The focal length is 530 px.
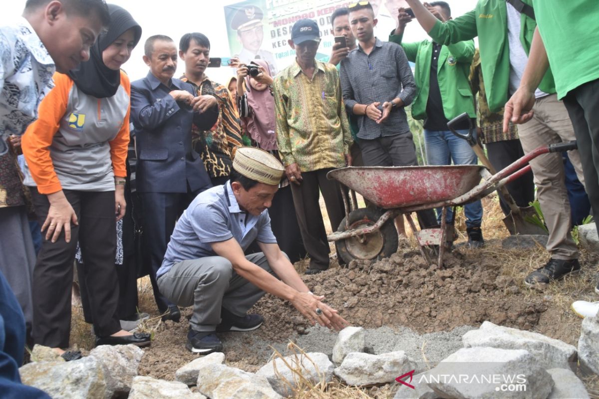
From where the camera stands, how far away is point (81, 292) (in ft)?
11.2

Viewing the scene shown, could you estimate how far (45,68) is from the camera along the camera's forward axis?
1.50m

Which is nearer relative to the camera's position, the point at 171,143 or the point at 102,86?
the point at 102,86

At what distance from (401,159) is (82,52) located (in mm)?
2904

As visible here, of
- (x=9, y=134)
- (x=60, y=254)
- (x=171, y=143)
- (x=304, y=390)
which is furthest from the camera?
(x=171, y=143)

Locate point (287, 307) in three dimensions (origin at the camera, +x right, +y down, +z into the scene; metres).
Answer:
(-0.08, 0.71, 3.51)

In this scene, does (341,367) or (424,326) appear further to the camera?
(424,326)

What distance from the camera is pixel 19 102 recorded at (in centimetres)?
144

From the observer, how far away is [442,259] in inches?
139

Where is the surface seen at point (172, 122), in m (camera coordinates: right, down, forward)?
(-0.85, -0.52, 3.60)

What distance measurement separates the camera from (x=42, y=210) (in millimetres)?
2730

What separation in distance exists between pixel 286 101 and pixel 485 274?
205 cm

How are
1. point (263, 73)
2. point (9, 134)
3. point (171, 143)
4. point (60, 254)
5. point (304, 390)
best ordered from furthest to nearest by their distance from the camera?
point (263, 73) → point (171, 143) → point (60, 254) → point (304, 390) → point (9, 134)

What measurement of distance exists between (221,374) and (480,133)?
9.49ft

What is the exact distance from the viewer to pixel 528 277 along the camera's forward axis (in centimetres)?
313

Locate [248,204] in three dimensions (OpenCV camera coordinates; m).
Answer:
(-0.27, 0.03, 2.88)

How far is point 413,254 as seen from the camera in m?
3.82

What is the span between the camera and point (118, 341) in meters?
2.95

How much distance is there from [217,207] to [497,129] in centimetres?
234

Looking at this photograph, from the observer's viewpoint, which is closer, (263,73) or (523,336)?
(523,336)

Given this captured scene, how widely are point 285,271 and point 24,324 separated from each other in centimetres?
183

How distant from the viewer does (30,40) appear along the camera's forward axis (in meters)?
1.48

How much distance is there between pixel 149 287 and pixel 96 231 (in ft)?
5.52
